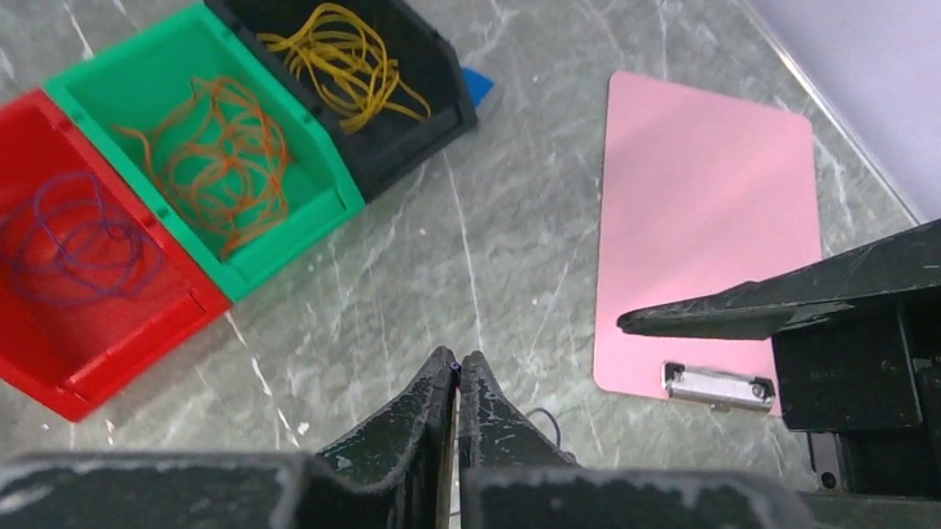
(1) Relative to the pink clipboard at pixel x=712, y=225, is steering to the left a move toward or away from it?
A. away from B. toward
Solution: A
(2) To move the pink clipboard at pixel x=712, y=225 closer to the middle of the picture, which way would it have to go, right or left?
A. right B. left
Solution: B
